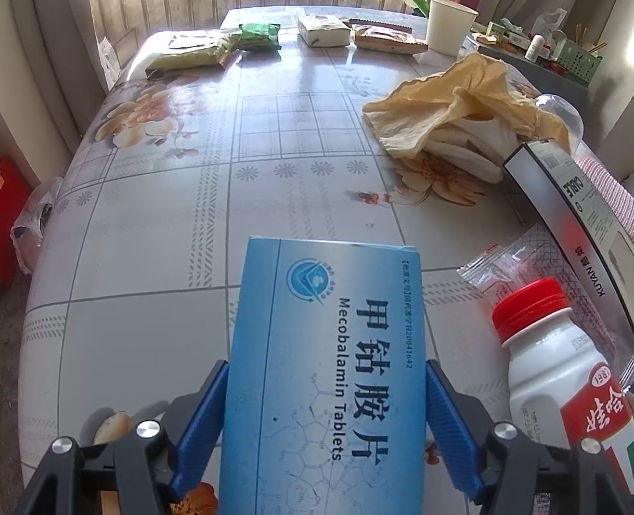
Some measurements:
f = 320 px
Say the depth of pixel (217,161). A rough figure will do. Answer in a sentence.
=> From where the picture was taken, pixel (217,161) is about 21 cm away.
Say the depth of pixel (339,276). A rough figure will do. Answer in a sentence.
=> From where the picture was taken, pixel (339,276) is about 11 cm away.
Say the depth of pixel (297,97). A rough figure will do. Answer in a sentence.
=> From where the picture was taken, pixel (297,97) is about 27 cm away.
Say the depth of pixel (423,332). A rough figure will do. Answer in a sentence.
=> From where the picture was taken, pixel (423,332) is about 10 cm away.
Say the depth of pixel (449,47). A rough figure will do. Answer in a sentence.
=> From where the picture was taken, pixel (449,47) is about 38 cm away.
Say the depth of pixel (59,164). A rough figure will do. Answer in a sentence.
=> From where the picture was taken, pixel (59,164) is about 84 cm away.
